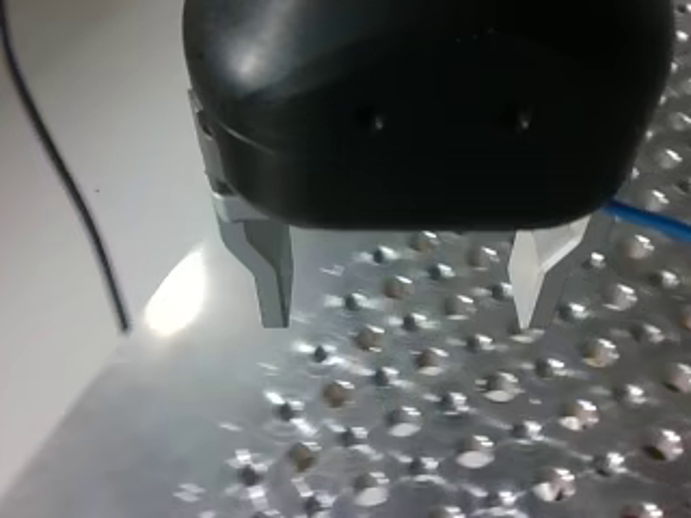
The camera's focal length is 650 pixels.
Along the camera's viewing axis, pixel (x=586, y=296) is 18.9 centimetres out.
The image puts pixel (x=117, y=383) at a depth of 19.9 centimetres.
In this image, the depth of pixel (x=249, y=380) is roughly 19.1 centimetres.
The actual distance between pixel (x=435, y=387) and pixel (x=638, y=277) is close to 6.8 centimetres.
